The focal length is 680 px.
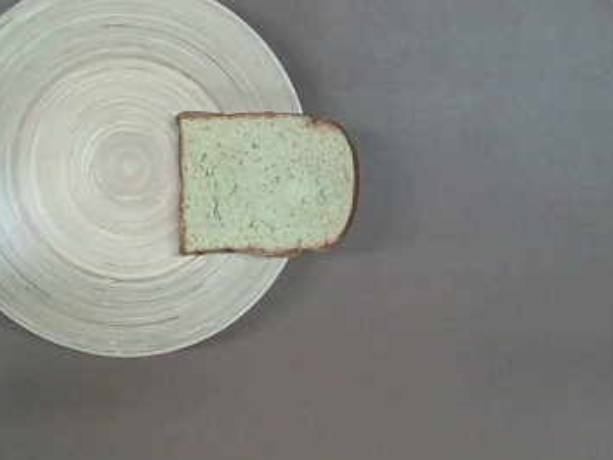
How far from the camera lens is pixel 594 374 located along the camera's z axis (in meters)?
0.613

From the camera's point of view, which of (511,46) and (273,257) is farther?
(511,46)

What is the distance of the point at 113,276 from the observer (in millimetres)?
555

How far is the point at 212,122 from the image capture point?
52.9cm

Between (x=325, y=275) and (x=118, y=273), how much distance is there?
0.579 feet

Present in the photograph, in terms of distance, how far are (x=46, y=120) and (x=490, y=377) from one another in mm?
440

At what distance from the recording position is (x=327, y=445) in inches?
23.61

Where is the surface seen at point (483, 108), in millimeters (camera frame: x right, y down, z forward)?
(146, -101, 580)

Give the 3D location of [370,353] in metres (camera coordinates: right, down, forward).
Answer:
(0.055, 0.108, 0.595)

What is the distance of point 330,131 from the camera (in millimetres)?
507

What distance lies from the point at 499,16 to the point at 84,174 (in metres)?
0.368

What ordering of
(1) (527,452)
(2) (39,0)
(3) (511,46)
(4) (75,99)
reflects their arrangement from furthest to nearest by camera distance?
(1) (527,452)
(3) (511,46)
(4) (75,99)
(2) (39,0)

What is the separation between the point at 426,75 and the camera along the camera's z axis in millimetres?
573

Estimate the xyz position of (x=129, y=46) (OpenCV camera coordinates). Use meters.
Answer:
(-0.142, -0.148, 0.531)

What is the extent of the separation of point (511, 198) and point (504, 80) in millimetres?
99

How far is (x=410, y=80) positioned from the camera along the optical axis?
0.573 meters

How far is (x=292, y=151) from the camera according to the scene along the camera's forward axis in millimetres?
515

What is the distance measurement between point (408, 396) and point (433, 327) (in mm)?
66

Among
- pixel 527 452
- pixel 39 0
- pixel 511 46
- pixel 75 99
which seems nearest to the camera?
pixel 39 0

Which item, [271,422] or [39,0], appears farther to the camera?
[271,422]

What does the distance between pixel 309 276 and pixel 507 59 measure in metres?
0.244

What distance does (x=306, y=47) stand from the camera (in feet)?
1.854

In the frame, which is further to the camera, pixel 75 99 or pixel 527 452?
pixel 527 452
